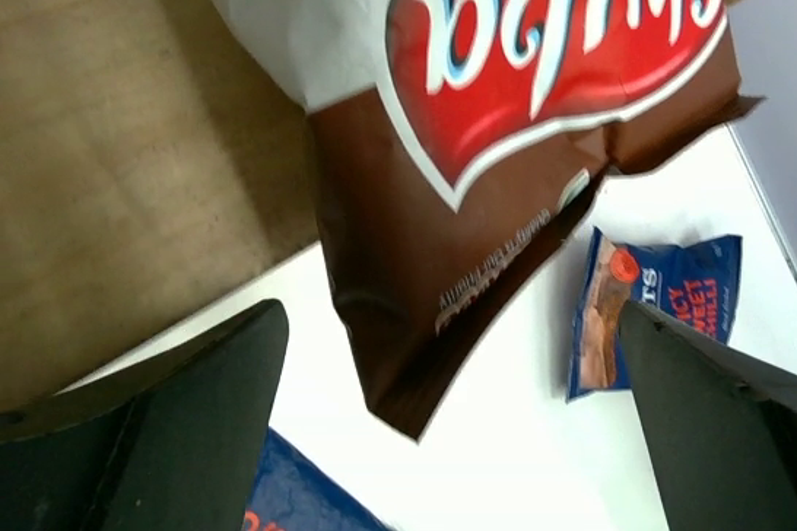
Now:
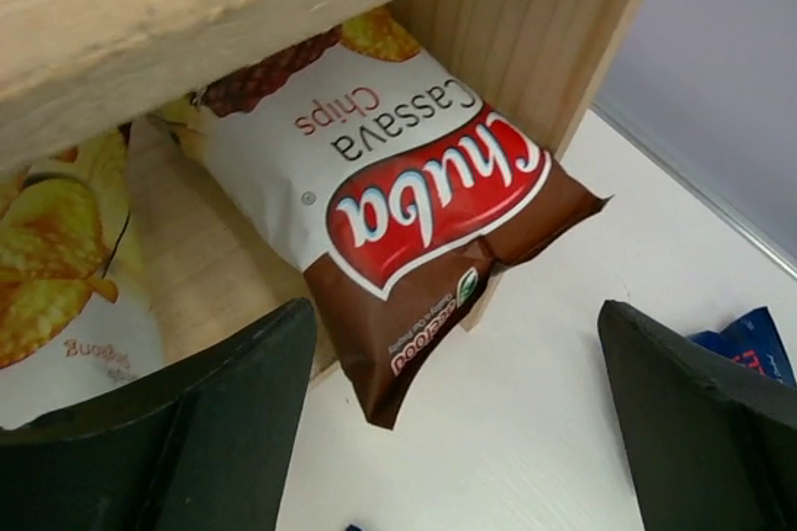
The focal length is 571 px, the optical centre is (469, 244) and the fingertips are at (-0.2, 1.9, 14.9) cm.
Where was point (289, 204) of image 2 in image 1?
out of view
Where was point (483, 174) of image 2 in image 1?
[653, 8]
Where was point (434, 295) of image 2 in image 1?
[525, 210]
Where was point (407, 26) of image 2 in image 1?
out of view
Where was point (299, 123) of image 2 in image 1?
out of view
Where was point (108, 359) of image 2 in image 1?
out of view
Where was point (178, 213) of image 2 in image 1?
out of view
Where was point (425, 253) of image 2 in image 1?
[527, 129]
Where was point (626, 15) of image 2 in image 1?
out of view
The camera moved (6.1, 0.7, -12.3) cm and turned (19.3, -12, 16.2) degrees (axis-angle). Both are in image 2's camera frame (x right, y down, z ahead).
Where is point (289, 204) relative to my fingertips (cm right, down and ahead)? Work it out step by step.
Same point in image 1: out of view, so can't triangulate
Depth by eye ≈ 24.1 cm
Right of the camera = (x - centre x) × depth / focal length = (289 - 469) × 24.1 / 571 = -7.6 cm
Down from the camera = (y - centre y) × depth / focal length = (204 - 244) × 24.1 / 571 = -1.7 cm
From the fingertips = (right, down, depth) - fingertips = (-7.6, -1.7, 24.1) - (-0.2, 1.9, 14.9) = (-7.4, -3.6, 9.2) cm
Between the fingers? no
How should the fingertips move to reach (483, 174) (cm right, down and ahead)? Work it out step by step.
Same point in image 1: (653, 8)
Lens distortion: small
Corrected for the turn = (653, 8) rotated by (-19.3, 12, -16.2) degrees = (723, 144)
Parallax in x = 723 - 483 = 240 px
Pixels from centre = 723 - 469 = 254 px
Depth = (focal length × move right - pixels from centre × move ahead) / parallax = (571 × 6.1 - 254 × (-12.3)) / 240 = (3483.1 - (-3124.2)) / 240 = 6607.3 / 240 = 27.5 cm
Right of the camera = (x - centre x) × depth / focal length = (483 - 469) × 27.5 / 571 = 0.7 cm
Down from the camera = (y - centre y) × depth / focal length = (174 - 244) × 27.5 / 571 = -3.4 cm
From the fingertips = (right, down, depth) - fingertips = (0.7, -3.4, 27.5) - (-0.2, 1.9, 14.9) = (0.9, -5.3, 12.6) cm
Between the fingers? no
